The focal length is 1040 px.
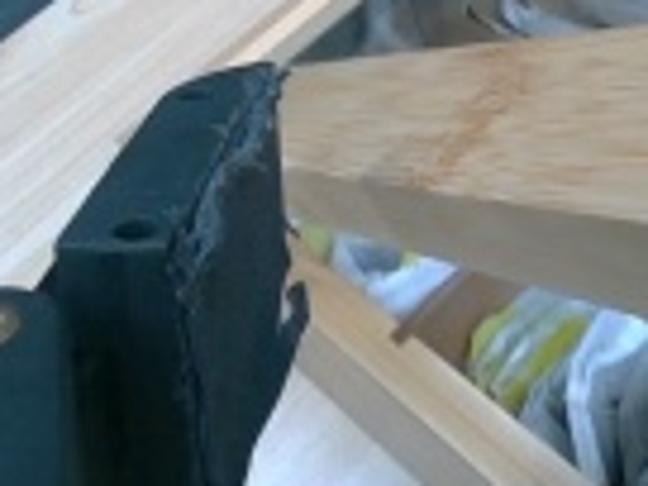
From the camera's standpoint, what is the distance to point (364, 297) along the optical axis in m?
0.214

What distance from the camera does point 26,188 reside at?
0.373 meters

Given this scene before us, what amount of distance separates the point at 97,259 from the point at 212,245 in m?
0.011

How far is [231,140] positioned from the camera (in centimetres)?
9.8

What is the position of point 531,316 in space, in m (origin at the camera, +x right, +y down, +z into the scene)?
(0.045, 0.016, 0.221)

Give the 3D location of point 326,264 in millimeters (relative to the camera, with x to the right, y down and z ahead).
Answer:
(1, 4, 223)

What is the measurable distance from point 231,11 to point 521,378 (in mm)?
226

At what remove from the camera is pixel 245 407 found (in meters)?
0.095

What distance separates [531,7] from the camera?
0.287 metres

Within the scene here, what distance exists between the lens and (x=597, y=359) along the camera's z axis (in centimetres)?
20.0

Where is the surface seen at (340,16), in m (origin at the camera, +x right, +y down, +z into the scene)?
(0.005, -0.058, 0.261)

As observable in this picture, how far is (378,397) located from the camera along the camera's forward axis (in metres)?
0.230

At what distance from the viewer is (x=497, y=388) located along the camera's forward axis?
219 millimetres

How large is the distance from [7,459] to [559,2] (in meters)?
0.252

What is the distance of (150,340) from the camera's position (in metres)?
0.084
